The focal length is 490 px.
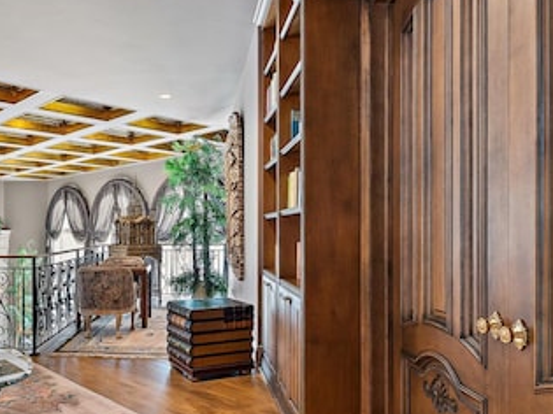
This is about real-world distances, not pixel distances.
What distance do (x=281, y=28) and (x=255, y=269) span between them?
1856 millimetres

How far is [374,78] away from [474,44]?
67 cm

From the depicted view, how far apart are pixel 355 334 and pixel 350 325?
0.05 meters

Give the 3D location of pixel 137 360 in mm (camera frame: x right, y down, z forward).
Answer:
(-1225, 1352, 4030)

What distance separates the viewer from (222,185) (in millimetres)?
5234

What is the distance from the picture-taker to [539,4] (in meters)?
1.46

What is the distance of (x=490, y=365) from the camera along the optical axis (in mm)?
1631

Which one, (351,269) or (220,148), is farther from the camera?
(220,148)

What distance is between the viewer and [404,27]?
2.29 metres

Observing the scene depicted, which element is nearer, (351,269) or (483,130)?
(483,130)

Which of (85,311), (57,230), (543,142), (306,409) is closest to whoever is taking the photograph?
(543,142)

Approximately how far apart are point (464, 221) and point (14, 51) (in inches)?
134

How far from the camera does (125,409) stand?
112 inches

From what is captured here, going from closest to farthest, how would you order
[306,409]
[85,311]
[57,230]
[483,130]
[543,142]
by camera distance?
[543,142] < [483,130] < [306,409] < [85,311] < [57,230]

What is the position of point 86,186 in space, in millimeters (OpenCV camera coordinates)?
(-4511, -482, 10888)

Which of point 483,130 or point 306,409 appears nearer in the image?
point 483,130

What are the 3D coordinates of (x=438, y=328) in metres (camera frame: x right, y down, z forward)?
(0.58, 0.47, 1.96)

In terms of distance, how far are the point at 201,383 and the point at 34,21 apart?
2.80m

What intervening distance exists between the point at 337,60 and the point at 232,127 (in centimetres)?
235

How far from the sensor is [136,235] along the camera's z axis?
698 cm

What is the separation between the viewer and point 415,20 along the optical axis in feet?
7.17

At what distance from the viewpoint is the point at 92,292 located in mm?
4939

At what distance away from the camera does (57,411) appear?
2717 millimetres
